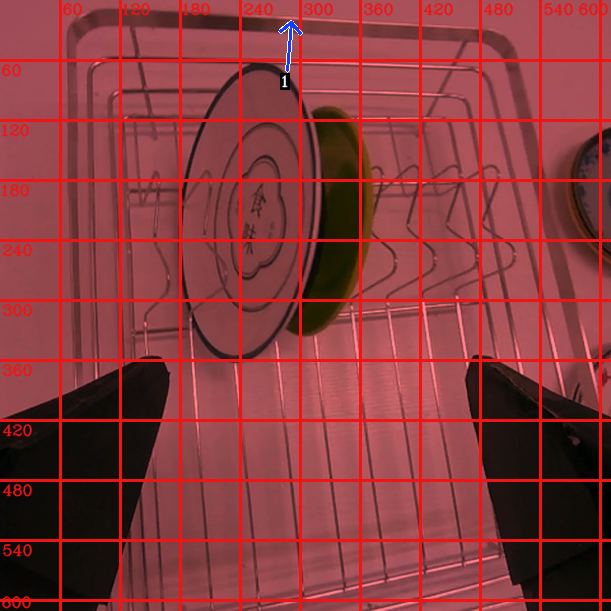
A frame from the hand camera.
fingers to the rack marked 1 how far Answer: Around 0.277 meters, I'd say.
